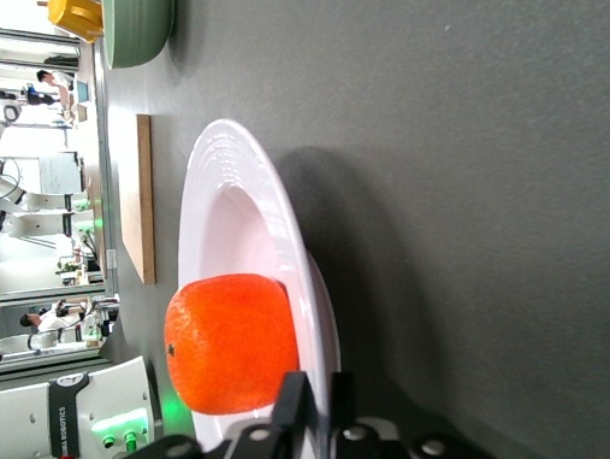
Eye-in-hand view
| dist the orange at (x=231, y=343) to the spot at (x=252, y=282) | 0.031 m. |
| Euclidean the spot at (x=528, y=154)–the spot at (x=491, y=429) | 0.074 m. |
